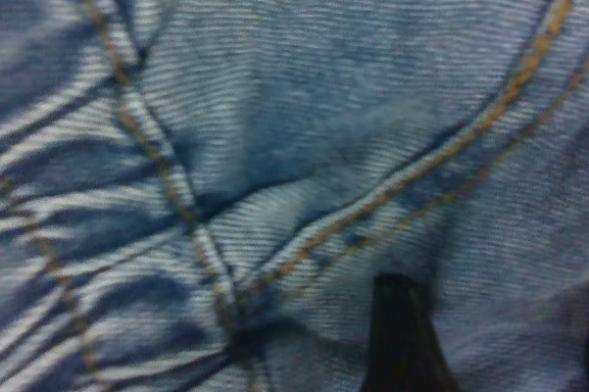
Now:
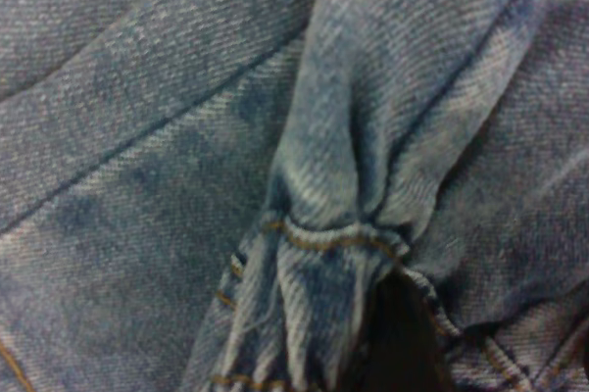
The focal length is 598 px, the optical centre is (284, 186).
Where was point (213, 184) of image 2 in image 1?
out of view
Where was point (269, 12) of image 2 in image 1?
out of view
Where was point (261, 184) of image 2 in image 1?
out of view
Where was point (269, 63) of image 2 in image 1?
out of view
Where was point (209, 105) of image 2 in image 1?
out of view
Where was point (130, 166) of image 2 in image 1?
out of view
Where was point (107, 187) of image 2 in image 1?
out of view
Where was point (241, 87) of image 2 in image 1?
out of view
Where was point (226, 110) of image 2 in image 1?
out of view
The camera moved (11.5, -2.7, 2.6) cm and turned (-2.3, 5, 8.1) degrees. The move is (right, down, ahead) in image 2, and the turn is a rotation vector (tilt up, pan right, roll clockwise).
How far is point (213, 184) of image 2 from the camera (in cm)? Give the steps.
In image 1: out of view, so can't triangulate
Depth ≈ 12.2 cm
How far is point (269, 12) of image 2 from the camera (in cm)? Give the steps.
In image 1: out of view, so can't triangulate
Depth ≈ 11.2 cm
